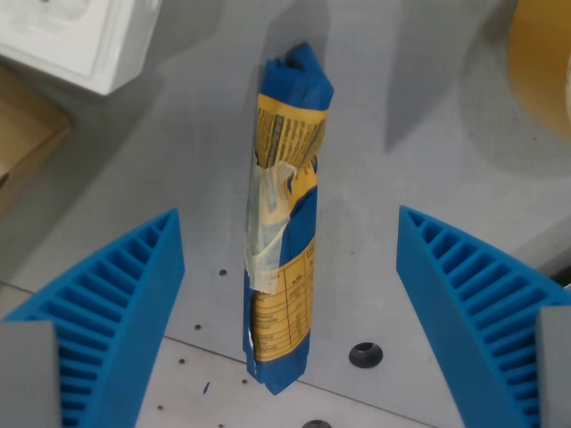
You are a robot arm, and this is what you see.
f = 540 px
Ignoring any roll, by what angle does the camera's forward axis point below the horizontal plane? about 64°
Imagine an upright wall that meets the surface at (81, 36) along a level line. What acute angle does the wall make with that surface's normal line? about 8°
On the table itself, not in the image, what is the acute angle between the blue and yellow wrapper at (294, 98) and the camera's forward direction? about 3°
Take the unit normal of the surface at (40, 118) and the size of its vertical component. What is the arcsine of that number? about 1°
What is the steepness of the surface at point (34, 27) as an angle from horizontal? about 56°
